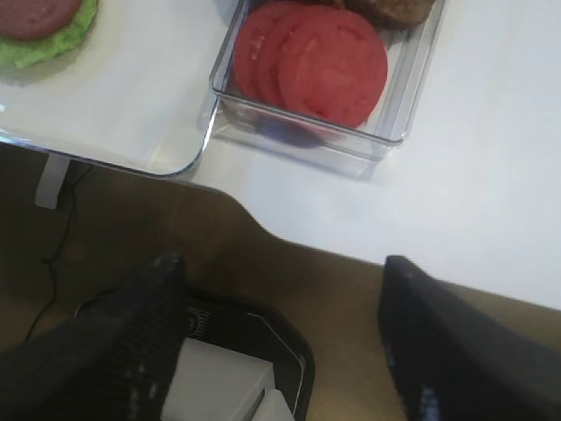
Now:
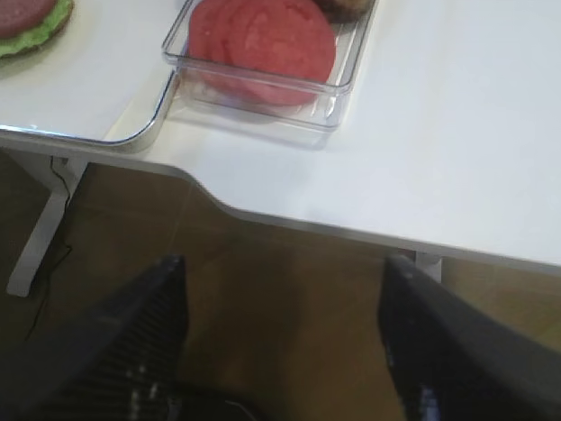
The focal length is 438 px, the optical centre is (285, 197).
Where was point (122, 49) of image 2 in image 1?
[159, 51]
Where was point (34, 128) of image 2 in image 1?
[78, 144]
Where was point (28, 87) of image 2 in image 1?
[65, 95]
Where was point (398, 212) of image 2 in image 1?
[439, 251]
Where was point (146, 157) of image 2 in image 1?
[191, 179]
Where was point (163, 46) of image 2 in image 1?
[210, 78]
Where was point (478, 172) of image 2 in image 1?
[522, 213]
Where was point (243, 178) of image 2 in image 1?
[288, 207]
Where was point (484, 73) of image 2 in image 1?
[541, 97]
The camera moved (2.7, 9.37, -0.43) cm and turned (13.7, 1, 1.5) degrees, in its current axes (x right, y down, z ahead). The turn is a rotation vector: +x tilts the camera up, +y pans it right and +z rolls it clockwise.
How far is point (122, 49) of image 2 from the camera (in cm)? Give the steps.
In image 1: (159, 51)
Lens distortion: small
Without the rotation = (159, 51) rotated by (-13.7, -1, -1.5) degrees = (155, 164)
Disparity in y = 164 - 49 = 115 px
Pixels from centre = 164 - 197 = -33 px
Depth = (focal length * move down - pixels from centre * move ahead) / disparity = (438 * 9.37 - (-33) * (-0.43)) / 115 = (4104.06 - 14.19) / 115 = 4089.87 / 115 = 35.6 cm
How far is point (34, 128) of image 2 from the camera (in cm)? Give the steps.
In image 1: (78, 144)
Lens distortion: small
Without the rotation = (78, 144) rotated by (-13.7, -1, -1.5) degrees = (68, 255)
Disparity in y = 255 - 128 = 127 px
Pixels from centre = 255 - 197 = 58 px
Depth = (focal length * move down - pixels from centre * move ahead) / disparity = (438 * 9.37 - 58 * (-0.43)) / 127 = (4104.06 - (-24.94)) / 127 = 4129 / 127 = 32.5 cm
